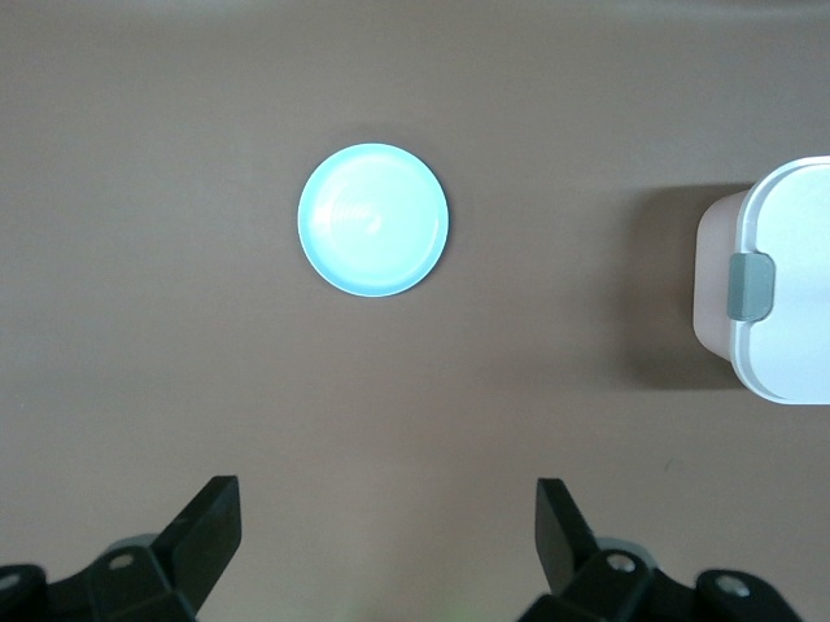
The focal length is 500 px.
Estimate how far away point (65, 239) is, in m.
0.650
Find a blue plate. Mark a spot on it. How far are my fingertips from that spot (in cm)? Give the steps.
Where the fingertips would meet: at (387, 506), depth: about 16.4 cm
Blue plate: at (372, 214), depth: about 62.4 cm
Ahead = object depth - fingertip depth = 62.4 - 16.4 = 46.0 cm
Right of the fingertips: about -4.7 cm
Down from the fingertips: about -18.9 cm
Straight-line distance = sqrt(ahead^2 + right^2 + down^2) = sqrt(46.0^2 + (-4.7)^2 + (-18.9)^2) = 50.0 cm
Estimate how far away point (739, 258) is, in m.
0.476
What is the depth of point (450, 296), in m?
0.642
